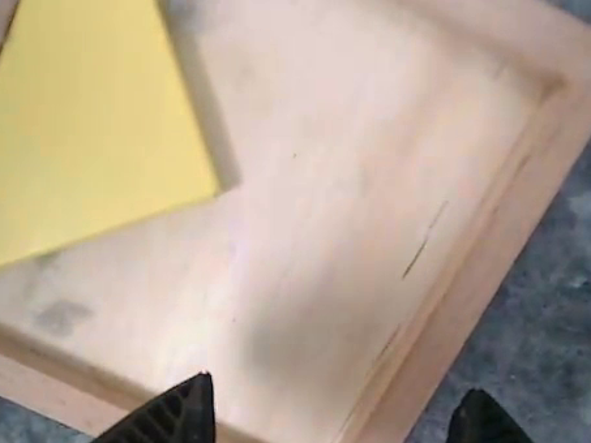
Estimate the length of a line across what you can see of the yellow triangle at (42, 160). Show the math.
Real span ≈ 4.1 cm
Edge pixels: (4, 46), (71, 243)
Span in the image = sqrt((71 - 4)^2 + (243 - 46)^2) = 208 px
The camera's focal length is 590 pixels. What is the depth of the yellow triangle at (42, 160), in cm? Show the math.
Distance = focal length * real span / span in the image = 590 * 4.1 / 208 = 11.6 cm
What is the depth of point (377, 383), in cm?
13.7
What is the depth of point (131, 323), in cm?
13.7
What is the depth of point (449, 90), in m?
0.123
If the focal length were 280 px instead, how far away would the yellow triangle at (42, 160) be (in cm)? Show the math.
Distance = focal length * real span / span in the image = 280 * 4.1 / 208 = 5.5 cm
